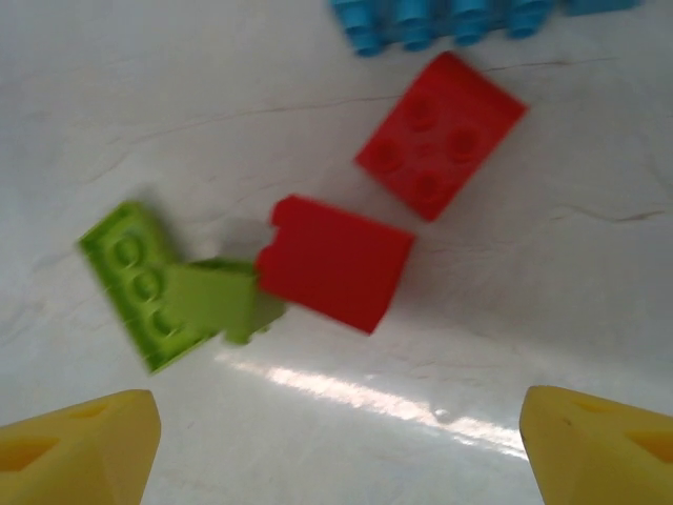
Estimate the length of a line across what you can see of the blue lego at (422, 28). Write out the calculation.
True span ≈ 5.9 cm
Edges: (343, 28), (539, 28)
Apparent span = 539 − 343 = 196 px
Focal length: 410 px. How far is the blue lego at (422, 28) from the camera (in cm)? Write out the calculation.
Distance = focal length × true span / apparent span = 410 × 5.9 / 196 = 12.3 cm
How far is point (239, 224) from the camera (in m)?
0.164
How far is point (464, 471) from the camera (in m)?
0.148
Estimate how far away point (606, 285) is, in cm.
13.1
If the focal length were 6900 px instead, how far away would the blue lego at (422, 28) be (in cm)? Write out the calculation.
Distance = focal length × true span / apparent span = 6900 × 5.9 / 196 = 207.7 cm
